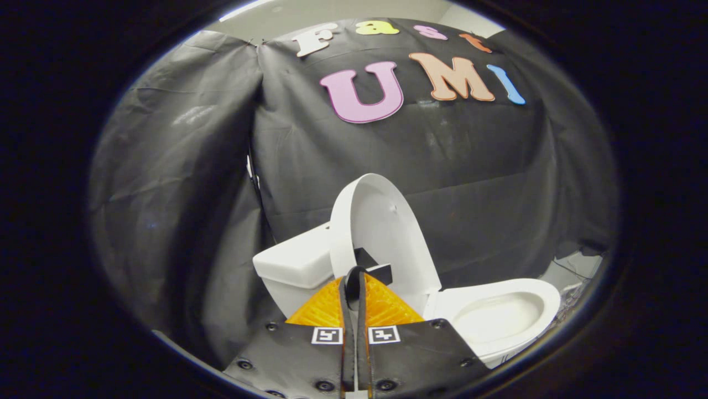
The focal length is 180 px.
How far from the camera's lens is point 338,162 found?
2.044 feet

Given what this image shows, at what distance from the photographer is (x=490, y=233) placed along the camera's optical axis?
620 mm

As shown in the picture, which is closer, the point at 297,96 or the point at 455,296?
the point at 455,296

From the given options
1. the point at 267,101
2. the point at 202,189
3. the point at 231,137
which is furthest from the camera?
the point at 267,101

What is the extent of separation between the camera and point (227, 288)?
327 mm

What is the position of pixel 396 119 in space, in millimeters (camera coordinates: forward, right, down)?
(570, 138, -355)

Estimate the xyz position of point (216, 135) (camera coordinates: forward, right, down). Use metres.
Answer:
(0.401, -0.452, -0.260)

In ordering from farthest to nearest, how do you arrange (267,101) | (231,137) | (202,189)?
(267,101), (231,137), (202,189)

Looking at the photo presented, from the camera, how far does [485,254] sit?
640mm

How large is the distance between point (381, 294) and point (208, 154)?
587mm

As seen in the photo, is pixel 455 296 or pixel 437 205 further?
pixel 437 205

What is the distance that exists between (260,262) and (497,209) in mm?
821

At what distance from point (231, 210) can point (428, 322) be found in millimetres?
578

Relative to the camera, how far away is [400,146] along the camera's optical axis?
1.939 ft

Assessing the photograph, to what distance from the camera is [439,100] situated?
52.2cm

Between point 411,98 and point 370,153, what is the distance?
0.296 meters

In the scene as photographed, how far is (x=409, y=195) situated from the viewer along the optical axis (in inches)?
24.45

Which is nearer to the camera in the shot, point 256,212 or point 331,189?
point 256,212

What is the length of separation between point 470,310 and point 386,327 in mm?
416

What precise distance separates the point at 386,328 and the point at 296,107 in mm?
798

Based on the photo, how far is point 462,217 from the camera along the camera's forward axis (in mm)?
619

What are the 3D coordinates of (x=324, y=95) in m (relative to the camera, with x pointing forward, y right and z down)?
(0.583, -0.132, -0.508)

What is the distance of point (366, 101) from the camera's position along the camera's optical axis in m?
0.566
